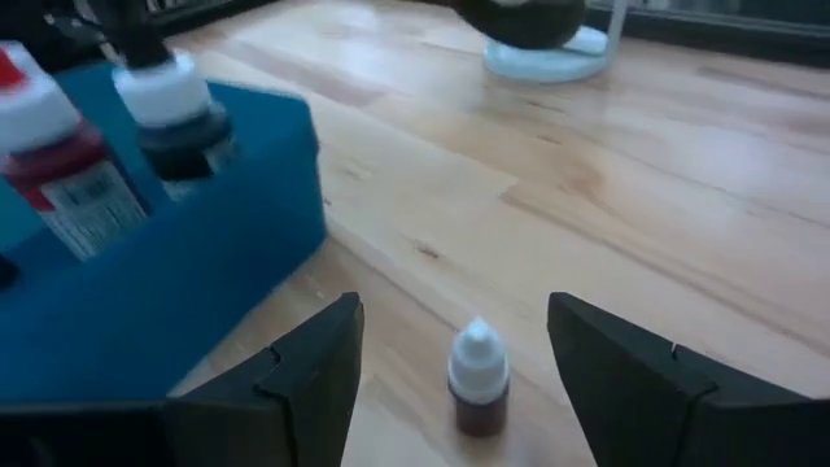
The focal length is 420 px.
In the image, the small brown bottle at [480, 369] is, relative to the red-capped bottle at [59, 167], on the right.
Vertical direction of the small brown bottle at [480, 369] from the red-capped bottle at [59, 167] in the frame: down
